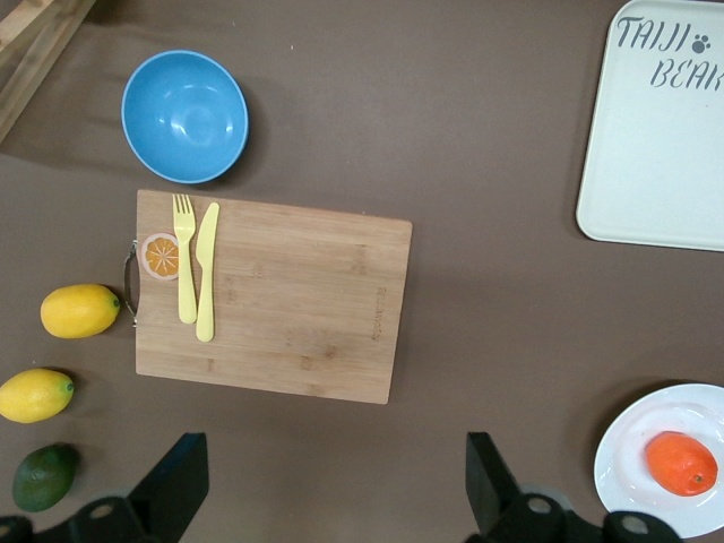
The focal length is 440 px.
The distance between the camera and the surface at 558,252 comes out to 538 millimeters.
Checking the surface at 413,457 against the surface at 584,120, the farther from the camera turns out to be the surface at 413,457.
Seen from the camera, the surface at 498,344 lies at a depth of 563 millimeters.
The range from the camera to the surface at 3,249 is 551 millimeters.
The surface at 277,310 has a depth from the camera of 546 millimeters.
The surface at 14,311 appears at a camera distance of 567 millimeters.
